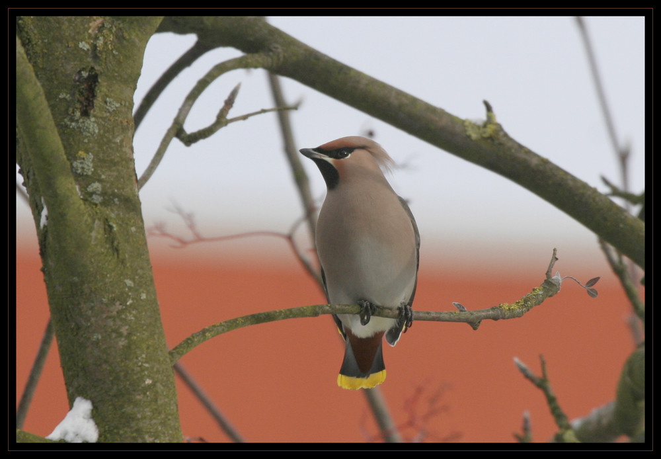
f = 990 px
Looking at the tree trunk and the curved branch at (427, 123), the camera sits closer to the tree trunk.
